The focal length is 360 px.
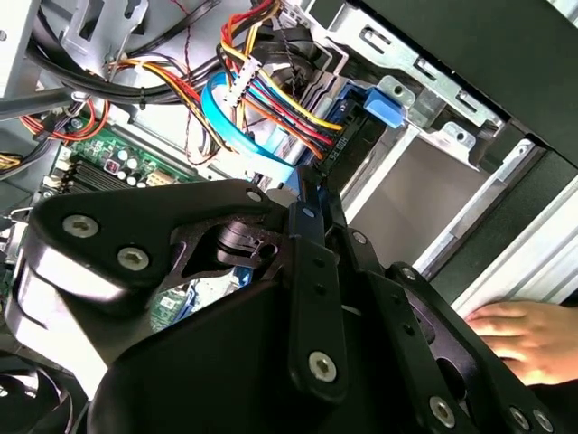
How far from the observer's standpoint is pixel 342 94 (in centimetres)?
16.3

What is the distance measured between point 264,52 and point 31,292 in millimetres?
194

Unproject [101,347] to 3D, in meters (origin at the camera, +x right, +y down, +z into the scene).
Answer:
(-0.034, 0.024, 0.065)

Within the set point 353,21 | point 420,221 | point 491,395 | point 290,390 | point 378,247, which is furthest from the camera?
point 378,247

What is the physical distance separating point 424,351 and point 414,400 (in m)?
0.016

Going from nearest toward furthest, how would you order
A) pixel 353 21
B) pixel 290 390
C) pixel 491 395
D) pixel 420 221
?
1. pixel 290 390
2. pixel 491 395
3. pixel 353 21
4. pixel 420 221

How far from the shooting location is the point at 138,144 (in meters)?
0.305

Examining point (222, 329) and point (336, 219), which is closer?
point (222, 329)

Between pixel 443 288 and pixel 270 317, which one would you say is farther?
pixel 443 288

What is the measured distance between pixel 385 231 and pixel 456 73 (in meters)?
0.144

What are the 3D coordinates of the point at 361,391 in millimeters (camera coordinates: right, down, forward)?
(15, 36, 73)

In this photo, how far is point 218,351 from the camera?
0.221ft

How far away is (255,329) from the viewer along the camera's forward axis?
0.249ft

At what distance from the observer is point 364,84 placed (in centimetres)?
15.4

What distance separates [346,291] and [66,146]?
0.929ft

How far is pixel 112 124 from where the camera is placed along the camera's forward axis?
0.985 ft

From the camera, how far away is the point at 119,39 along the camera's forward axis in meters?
0.228

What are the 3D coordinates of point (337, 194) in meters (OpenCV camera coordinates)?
(0.021, -0.009, 0.153)

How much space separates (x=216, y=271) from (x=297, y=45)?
0.179 metres

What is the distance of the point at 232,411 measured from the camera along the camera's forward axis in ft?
0.193

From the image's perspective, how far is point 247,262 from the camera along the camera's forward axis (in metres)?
0.117

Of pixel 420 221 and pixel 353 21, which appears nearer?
pixel 353 21

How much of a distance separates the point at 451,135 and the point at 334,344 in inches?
4.91
